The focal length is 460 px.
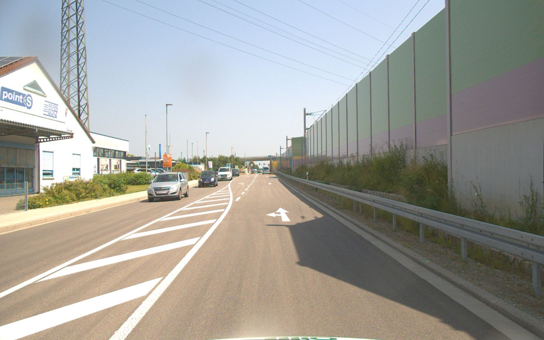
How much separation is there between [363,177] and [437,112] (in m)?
7.44

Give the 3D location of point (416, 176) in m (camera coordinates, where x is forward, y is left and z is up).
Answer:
(14.51, -4.44, -0.28)

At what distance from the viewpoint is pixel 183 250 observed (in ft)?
28.2

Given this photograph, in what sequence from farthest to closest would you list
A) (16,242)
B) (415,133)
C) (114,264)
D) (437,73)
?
(415,133) → (437,73) → (16,242) → (114,264)

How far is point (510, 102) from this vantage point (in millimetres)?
9169

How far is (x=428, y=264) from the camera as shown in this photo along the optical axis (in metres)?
7.53

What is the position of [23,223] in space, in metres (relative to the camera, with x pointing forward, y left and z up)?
(14.03, 7.77, -1.66)

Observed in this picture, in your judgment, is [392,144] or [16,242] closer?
[16,242]

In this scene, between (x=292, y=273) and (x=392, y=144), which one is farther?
(x=392, y=144)

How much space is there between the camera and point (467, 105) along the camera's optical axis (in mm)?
11104

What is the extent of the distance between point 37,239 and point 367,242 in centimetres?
789

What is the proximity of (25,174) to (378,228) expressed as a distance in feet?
84.6

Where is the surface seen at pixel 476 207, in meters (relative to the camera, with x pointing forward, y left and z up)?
(10.62, -4.64, -0.89)

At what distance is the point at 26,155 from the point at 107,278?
1048 inches

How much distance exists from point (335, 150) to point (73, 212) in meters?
25.5

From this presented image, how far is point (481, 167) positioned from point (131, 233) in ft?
27.9

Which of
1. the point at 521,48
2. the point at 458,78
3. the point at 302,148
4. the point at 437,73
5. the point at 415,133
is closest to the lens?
the point at 521,48

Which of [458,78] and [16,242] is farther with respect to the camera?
[458,78]

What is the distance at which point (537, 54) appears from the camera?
8235 millimetres

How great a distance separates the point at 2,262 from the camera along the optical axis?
809 centimetres

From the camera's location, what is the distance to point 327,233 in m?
11.3

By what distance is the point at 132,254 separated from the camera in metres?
8.42

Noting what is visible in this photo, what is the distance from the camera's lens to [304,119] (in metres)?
71.1
